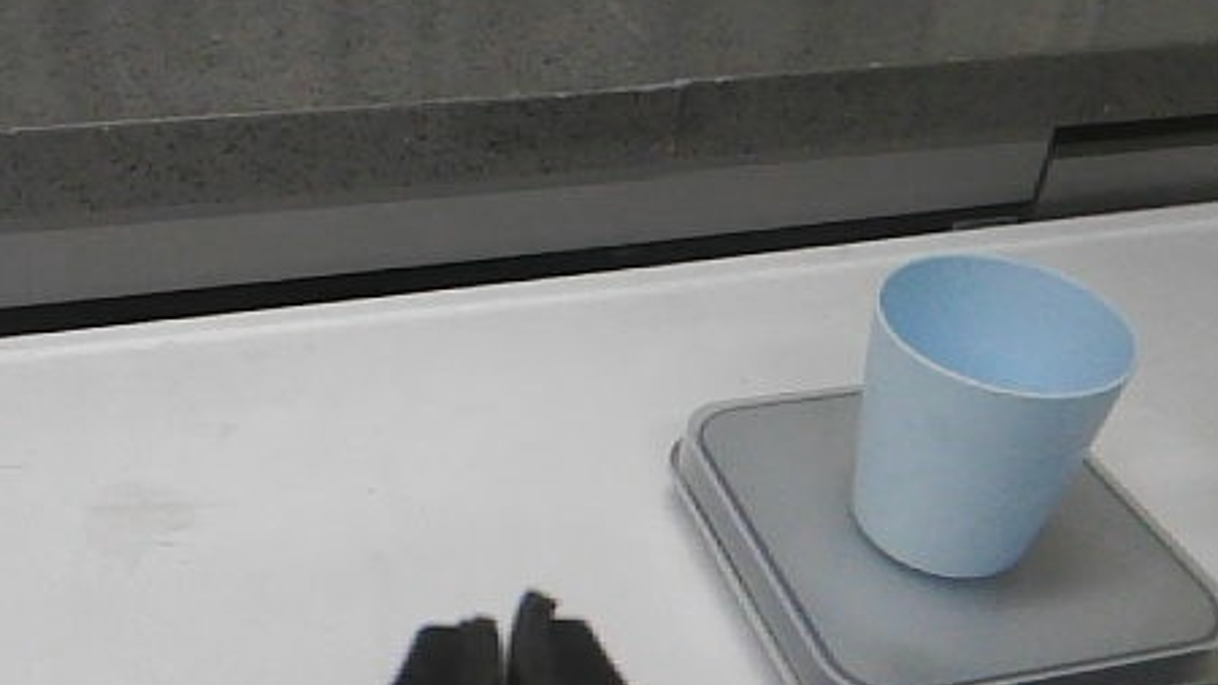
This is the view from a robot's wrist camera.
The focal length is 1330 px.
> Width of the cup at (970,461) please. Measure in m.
0.067
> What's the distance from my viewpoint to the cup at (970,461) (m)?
0.385
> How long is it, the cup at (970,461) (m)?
0.100
